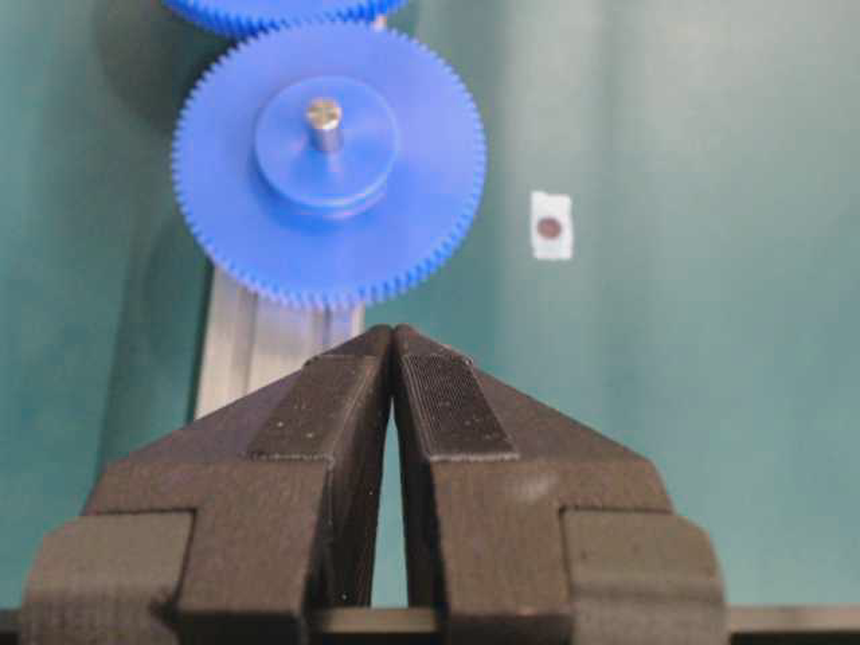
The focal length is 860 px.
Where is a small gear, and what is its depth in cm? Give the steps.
Location: (329, 148)
Edge pixels: (174, 165), (485, 165)
Span in pixels = 485 - 174 = 311 px
True span ≈ 12.3 cm
Depth = focal length × true span / span in pixels = 860 × 12.3 / 311 = 34.0 cm
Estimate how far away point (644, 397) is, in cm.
36.4
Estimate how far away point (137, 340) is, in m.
0.368
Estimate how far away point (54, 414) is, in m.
0.356
